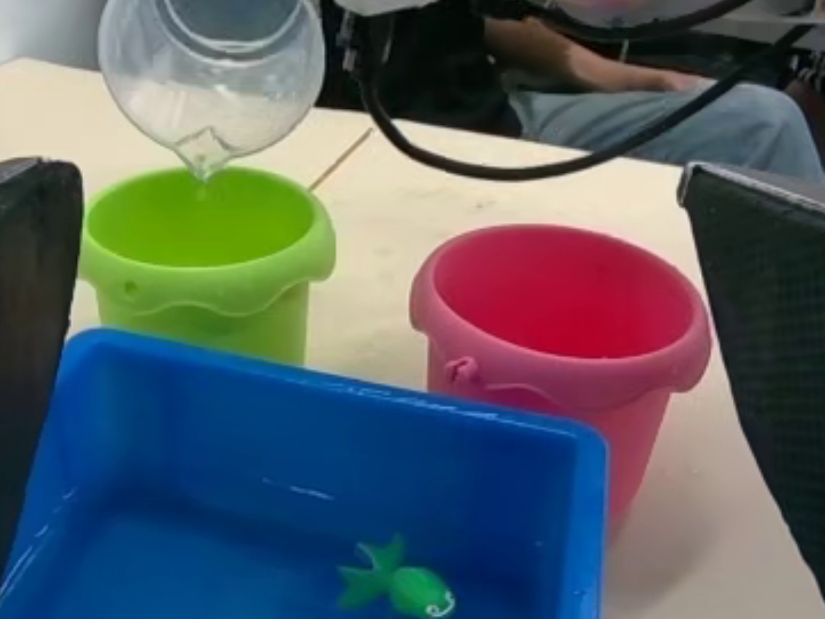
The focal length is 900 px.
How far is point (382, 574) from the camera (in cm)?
29.7
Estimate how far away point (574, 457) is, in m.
0.27
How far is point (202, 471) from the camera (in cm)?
32.3
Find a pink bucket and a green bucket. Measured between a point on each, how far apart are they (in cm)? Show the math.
Pink bucket: at (542, 318), depth ≈ 35.5 cm
Green bucket: at (181, 247), depth ≈ 39.2 cm
Offset across the image ≈ 15.2 cm
Depth offset = 39.2 − 35.5 = 3.7 cm
Distance = √(offset across the image² + depth offset²) = √(15.2² + 3.7²) = 15.6 cm
